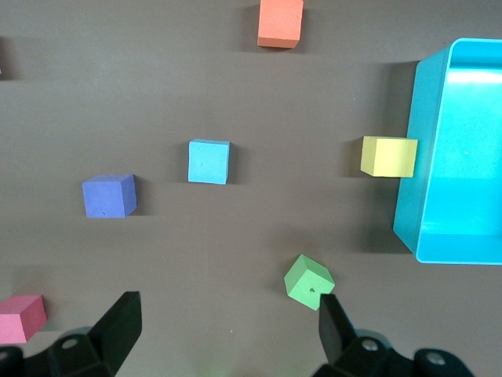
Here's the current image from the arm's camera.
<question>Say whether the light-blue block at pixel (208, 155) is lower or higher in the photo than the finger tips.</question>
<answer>higher</answer>
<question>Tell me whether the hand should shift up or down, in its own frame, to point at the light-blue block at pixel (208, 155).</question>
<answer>up</answer>
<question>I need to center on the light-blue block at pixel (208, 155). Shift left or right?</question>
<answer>left</answer>
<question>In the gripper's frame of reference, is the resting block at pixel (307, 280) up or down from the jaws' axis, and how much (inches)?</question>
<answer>down: 5.4 in</answer>
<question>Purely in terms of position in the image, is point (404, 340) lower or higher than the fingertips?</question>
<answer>lower</answer>
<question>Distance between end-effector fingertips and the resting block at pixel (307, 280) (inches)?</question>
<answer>15.1 in</answer>
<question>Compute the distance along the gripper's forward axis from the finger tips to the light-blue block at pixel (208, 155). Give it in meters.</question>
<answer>0.317 m</answer>
